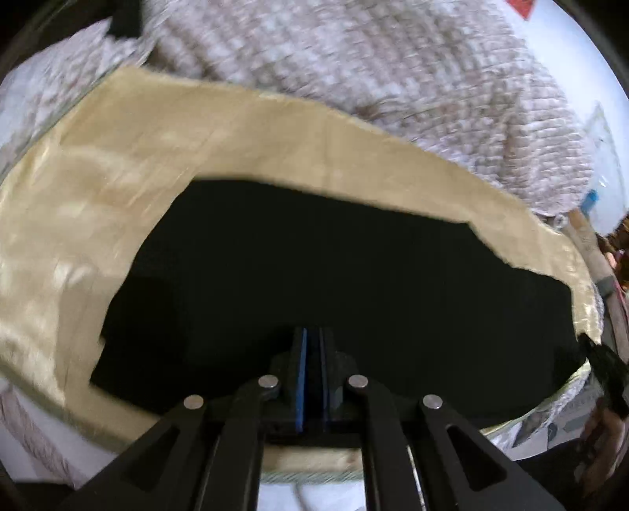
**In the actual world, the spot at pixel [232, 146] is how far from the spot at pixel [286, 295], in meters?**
0.191 m

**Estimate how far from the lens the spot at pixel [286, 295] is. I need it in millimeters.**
151 mm

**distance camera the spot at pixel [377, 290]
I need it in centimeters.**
17.3 cm

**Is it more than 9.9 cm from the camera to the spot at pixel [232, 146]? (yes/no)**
yes

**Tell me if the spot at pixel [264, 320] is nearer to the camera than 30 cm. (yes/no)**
yes

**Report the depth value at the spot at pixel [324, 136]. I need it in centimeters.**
29.1 cm

